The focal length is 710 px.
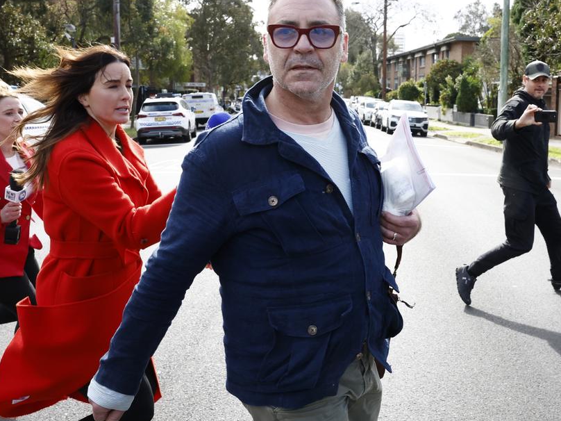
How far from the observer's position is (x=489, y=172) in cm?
1670

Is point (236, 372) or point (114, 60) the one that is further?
point (114, 60)

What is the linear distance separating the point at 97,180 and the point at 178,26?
54.4 m

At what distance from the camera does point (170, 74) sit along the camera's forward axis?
60053 mm

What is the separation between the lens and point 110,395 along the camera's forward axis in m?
2.14

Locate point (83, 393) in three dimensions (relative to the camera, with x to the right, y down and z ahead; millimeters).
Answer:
(-786, 730, 2856)

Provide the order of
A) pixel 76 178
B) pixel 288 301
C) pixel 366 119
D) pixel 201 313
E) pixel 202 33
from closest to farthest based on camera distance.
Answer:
pixel 288 301, pixel 76 178, pixel 201 313, pixel 366 119, pixel 202 33

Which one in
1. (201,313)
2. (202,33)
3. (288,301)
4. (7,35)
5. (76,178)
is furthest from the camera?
(202,33)

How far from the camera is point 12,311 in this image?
4019mm

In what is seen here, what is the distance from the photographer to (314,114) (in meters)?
2.23

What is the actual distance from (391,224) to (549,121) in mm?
3724

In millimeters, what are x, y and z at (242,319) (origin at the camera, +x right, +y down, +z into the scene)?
(-109, 313, 2058)

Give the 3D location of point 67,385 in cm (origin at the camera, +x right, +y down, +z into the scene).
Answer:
(-82, 67, 276)

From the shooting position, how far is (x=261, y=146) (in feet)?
6.68

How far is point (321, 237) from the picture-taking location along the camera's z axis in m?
2.03

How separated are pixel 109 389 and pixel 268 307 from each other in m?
0.55

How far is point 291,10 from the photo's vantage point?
213 cm

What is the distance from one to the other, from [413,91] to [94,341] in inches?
2479

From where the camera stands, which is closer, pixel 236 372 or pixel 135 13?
pixel 236 372

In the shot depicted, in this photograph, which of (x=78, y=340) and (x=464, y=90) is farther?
(x=464, y=90)

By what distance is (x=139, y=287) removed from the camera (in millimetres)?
2088

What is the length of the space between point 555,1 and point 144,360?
2396 centimetres

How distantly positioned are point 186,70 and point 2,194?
62.3 meters
